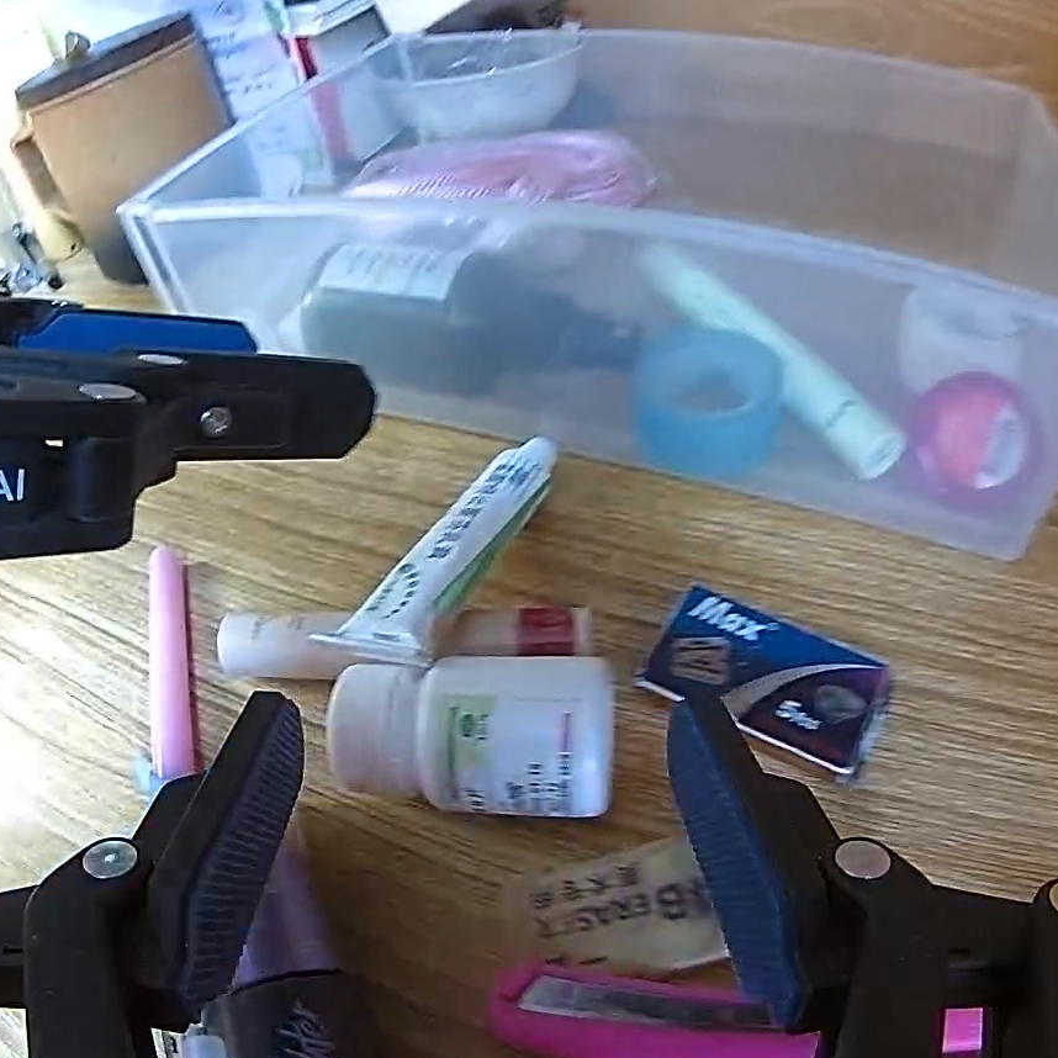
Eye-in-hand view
[request] An arm moving in from the image's right side grabs the first object it reaches horizontally. Which is it, the blue tape roll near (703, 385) or the small white bottle near (511, 736)?
[reply] the blue tape roll
[request] A lid slides in horizontally and hides the blue tape roll only after hiding the small white bottle near (511, 736). From which side of the image does it enter: right or left?
[reply] left
